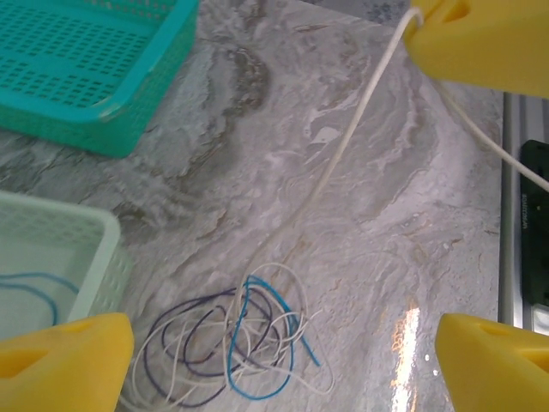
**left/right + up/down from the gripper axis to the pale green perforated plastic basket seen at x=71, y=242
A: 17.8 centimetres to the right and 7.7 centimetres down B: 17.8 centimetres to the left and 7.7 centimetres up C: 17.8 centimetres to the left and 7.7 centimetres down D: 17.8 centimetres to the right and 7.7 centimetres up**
C

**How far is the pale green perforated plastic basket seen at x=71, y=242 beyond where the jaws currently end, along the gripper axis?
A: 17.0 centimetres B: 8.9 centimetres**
A

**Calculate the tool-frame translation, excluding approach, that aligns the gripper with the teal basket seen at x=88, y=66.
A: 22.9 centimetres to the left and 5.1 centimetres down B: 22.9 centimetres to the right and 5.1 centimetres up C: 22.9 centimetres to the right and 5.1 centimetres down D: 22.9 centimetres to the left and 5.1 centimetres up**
D

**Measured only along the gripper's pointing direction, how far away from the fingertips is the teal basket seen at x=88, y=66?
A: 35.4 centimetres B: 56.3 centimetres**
A

